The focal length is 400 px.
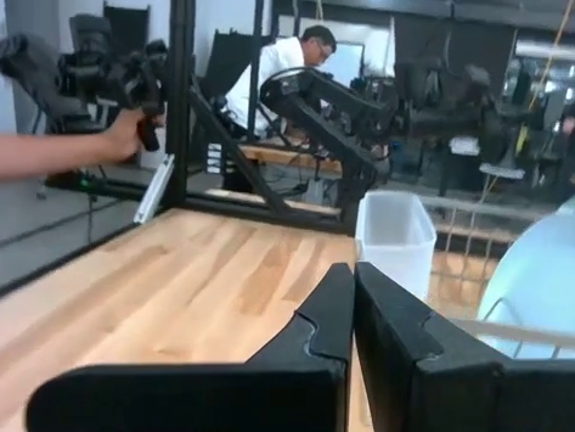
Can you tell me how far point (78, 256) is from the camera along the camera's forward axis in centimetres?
56.0

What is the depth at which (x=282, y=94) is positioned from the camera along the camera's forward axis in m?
0.782

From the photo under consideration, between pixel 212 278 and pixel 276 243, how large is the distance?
6.60 inches

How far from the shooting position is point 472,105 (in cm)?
62.5

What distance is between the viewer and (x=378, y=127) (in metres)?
0.696

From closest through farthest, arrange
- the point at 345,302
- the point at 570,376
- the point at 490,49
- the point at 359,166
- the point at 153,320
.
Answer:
the point at 570,376 < the point at 345,302 < the point at 153,320 < the point at 359,166 < the point at 490,49

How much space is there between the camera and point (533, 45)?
11.485 ft

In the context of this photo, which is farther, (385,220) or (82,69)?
(82,69)

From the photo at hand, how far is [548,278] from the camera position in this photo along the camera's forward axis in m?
0.378

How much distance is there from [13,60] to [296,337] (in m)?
0.911

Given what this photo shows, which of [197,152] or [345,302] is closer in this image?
[345,302]

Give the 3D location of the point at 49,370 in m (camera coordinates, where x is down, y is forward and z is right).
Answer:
(0.130, 0.351, -0.199)

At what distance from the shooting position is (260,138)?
2113 mm

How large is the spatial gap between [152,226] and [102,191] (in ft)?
0.679

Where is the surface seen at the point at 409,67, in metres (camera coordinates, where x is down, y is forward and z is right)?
(-0.250, 0.647, 0.206)

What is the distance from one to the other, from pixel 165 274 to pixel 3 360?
7.96 inches

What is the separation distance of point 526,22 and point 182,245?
13.742 feet

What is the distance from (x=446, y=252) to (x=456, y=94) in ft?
0.923

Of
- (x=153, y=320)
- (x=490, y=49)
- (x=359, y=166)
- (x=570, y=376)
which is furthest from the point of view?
(x=490, y=49)

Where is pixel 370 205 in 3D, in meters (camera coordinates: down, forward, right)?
(-0.013, 0.464, 0.099)

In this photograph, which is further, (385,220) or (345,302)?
(385,220)

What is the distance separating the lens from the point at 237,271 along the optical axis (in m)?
0.560

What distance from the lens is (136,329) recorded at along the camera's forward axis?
41.4 cm
